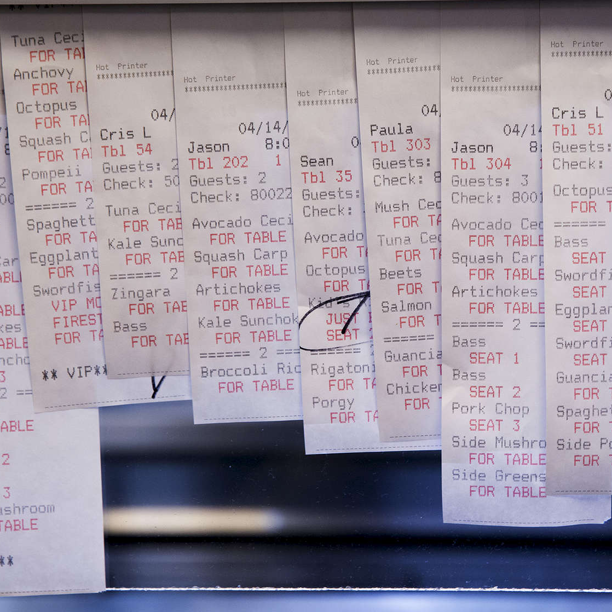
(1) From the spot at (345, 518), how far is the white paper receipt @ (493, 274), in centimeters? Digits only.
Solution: 14.4
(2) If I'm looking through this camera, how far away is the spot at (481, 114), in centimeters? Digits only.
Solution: 39.7
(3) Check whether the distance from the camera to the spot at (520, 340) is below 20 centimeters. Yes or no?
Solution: no
